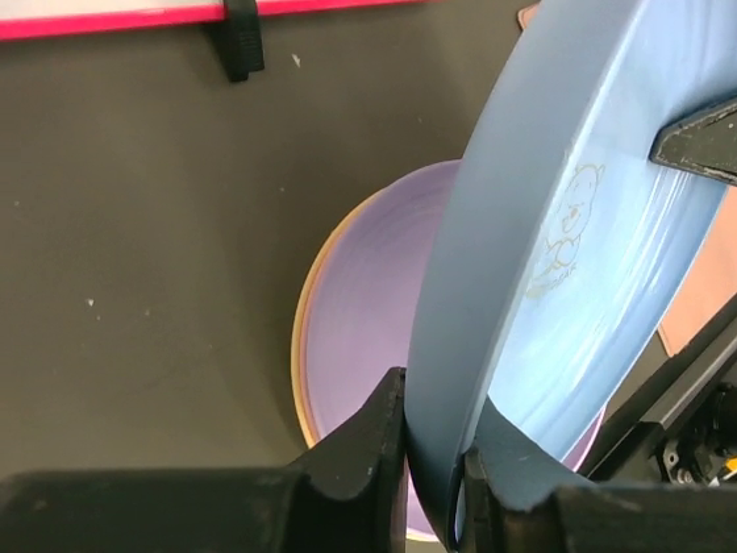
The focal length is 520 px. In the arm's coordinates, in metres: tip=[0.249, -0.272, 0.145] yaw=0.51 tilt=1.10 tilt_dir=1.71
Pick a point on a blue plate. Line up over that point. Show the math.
Blue plate: pixel (569, 240)
Going straight down, the gripper lands at: (309, 378)
Error right in the image ≈ 0.047 m
Error up in the image ≈ 0.046 m
Image right, in the arm's axes = (cos(yaw), sin(yaw)) = (cos(0.51), sin(0.51)) = (0.873, 0.488)
Image up, in the arm's axes = (-sin(yaw), cos(yaw)) = (-0.488, 0.873)
Move = error right × image right + error up × image up = 0.047 × (0.873, 0.488) + 0.046 × (-0.488, 0.873) = (0.019, 0.063) m
Goal = tip + move = (0.249, -0.272) + (0.019, 0.063) = (0.268, -0.209) m
Distance to move = √(0.019² + 0.063²) = 0.066 m
Lined up to begin with (within 0.02 m)? 0.066 ≥ 0.02, so no
